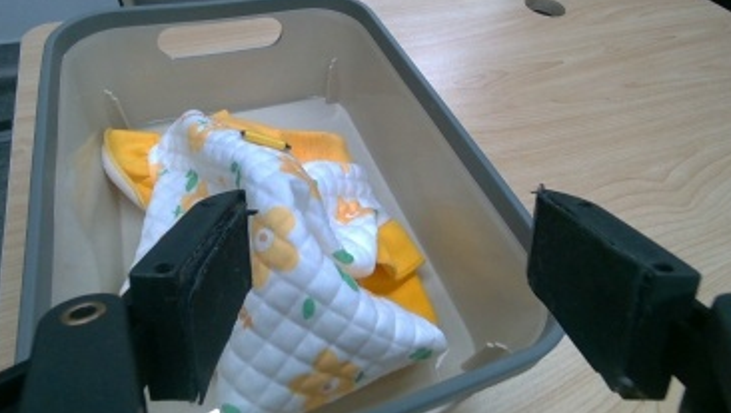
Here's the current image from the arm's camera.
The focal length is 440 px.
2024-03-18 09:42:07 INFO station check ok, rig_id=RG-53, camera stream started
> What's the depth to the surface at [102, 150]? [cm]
Approximately 25.6 cm.
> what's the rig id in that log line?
rg-53, written as RG-53
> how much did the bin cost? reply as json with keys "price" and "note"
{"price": null, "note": "can't tell the price from a photo"}
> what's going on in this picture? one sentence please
a gripper with two black fingers is over a plastic bin on a wood-look table, and inside the bin is some crumpled white quilted fabric with a flower pattern and yellow-orange parts.
